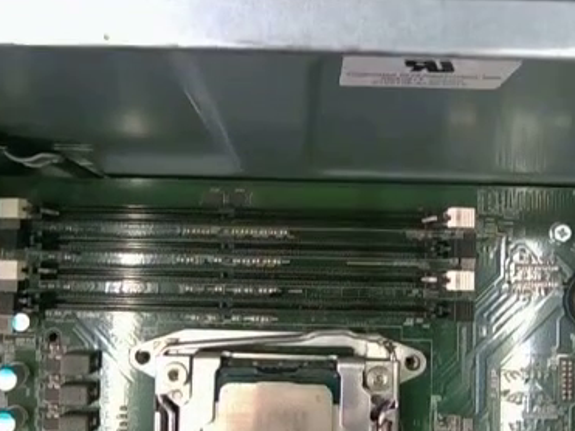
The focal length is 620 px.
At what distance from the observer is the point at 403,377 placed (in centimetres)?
21.0

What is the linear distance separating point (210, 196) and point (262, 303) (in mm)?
42

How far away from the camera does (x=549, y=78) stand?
109 millimetres

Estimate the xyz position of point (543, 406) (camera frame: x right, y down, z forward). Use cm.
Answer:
(9.0, 6.7, 21.0)

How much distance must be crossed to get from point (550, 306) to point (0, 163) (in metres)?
0.195

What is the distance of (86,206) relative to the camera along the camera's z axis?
0.216 metres

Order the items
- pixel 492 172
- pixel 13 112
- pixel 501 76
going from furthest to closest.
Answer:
pixel 492 172
pixel 13 112
pixel 501 76

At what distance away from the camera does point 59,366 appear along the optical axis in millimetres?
210

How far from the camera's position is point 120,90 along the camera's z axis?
13.1 centimetres

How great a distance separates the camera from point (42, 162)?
0.662ft

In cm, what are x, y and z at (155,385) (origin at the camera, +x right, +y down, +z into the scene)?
(-4.6, 5.9, 21.2)

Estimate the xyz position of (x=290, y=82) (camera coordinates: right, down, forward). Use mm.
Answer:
(1, -25, 116)

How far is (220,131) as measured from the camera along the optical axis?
15.7cm

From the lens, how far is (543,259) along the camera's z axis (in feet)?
0.706

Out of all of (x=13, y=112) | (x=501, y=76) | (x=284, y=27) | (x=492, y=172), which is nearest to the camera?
(x=284, y=27)

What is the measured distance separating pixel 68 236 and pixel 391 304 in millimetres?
114

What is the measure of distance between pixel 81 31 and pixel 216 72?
44mm

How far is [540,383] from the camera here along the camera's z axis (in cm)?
21.1

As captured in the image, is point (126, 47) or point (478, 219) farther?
point (478, 219)

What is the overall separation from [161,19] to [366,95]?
0.203 ft

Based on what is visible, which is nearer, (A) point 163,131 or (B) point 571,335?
(A) point 163,131
